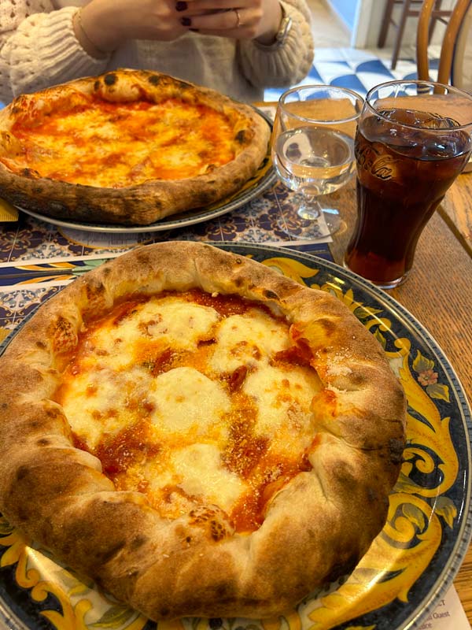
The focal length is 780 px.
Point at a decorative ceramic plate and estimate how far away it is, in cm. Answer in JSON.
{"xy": [184, 216], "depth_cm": 87.0}
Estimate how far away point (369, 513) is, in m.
0.601
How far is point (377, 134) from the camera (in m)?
0.739
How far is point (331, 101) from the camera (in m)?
0.910
